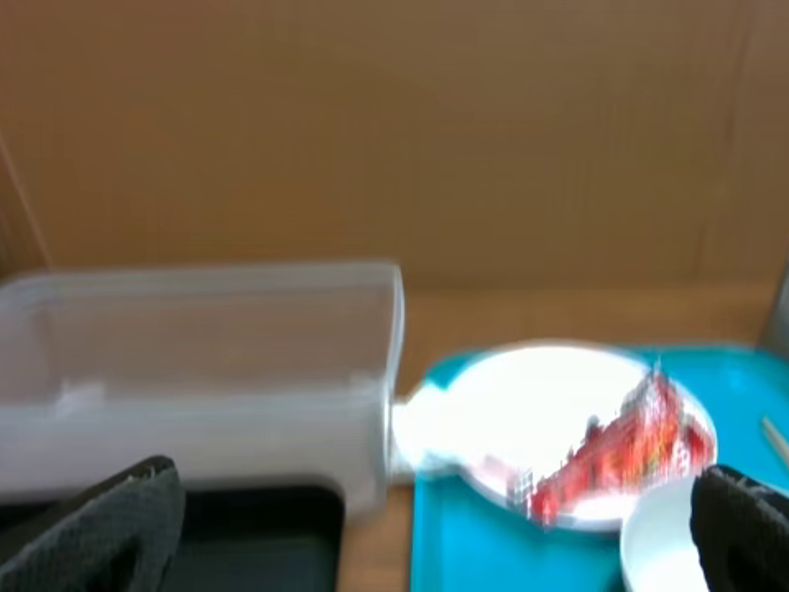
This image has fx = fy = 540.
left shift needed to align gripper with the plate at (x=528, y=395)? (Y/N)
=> N
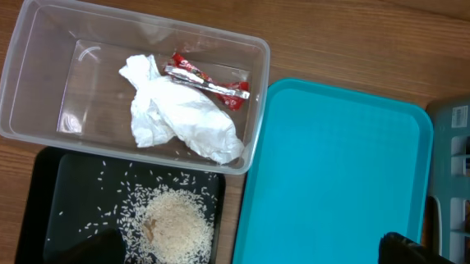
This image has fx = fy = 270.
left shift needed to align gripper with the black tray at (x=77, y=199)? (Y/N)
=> Y
